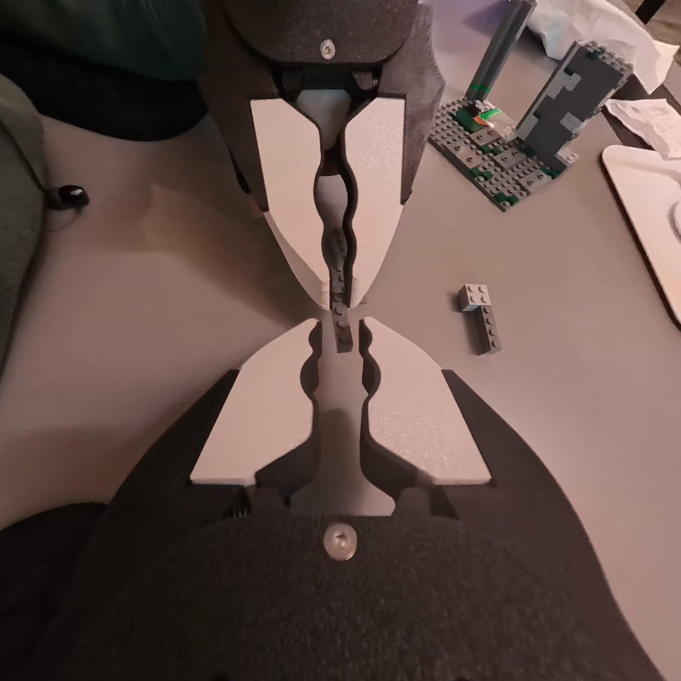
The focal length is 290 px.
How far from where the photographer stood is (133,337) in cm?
16.5

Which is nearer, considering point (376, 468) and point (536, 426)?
point (376, 468)

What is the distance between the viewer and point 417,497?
59mm

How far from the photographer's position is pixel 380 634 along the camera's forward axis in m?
0.040

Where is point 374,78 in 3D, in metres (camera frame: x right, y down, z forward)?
(0.014, -0.112, 0.122)

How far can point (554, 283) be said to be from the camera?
226 mm

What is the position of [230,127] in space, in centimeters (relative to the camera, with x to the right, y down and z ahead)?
(-4.4, -8.6, 11.5)

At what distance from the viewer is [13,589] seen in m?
0.107

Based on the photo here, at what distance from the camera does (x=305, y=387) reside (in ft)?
0.326

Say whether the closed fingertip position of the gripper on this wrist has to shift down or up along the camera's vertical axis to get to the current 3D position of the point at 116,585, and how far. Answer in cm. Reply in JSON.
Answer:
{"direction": "down", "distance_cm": 4.9}

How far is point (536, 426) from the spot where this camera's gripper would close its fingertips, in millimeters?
144

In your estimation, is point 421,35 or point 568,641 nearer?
point 568,641

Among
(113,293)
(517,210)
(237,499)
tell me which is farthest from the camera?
(517,210)

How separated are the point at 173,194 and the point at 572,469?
0.320 metres

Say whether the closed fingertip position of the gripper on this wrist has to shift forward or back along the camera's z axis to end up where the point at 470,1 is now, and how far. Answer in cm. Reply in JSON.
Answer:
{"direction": "forward", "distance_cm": 23.9}

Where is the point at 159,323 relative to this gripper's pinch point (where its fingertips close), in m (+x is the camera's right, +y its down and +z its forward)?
(-0.108, -0.002, 0.026)

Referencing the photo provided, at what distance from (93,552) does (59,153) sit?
0.277m

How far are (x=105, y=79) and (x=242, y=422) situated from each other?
286 mm

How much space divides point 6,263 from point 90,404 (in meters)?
0.083

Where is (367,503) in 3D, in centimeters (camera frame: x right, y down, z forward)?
(1.4, 8.6, 15.2)

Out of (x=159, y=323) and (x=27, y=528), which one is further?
(x=159, y=323)

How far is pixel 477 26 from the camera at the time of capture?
0.361 m

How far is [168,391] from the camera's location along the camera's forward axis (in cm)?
15.7

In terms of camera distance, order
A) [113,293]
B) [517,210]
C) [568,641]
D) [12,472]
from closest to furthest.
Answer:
[568,641] → [12,472] → [113,293] → [517,210]

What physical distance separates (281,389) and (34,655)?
0.134 metres

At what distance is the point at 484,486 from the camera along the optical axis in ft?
0.204

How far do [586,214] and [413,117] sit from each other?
9.37 inches
